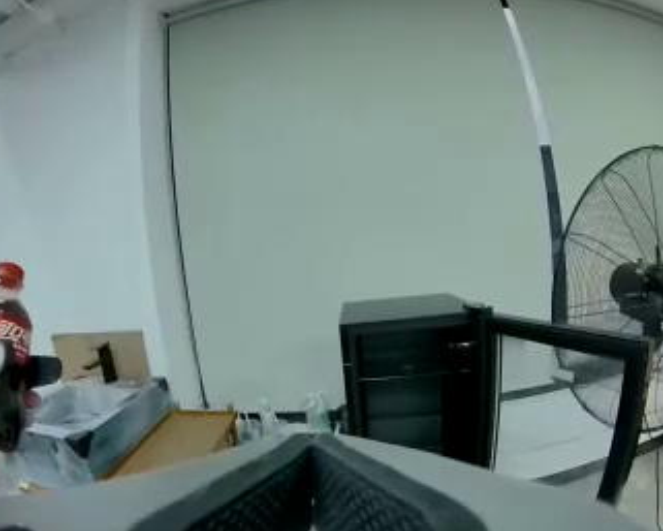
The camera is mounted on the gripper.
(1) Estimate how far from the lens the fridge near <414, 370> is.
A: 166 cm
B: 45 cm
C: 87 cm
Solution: C: 87 cm
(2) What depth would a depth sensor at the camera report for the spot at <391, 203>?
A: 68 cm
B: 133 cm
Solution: B: 133 cm
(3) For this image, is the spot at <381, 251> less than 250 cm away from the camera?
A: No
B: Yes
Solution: B: Yes
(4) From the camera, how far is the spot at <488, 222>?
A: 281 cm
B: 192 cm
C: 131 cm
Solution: C: 131 cm
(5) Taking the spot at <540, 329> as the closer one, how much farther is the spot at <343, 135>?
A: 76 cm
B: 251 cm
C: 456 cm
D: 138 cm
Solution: A: 76 cm
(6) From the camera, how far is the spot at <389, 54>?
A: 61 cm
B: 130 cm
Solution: B: 130 cm
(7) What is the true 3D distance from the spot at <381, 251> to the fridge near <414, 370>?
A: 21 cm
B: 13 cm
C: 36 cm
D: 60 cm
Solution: D: 60 cm
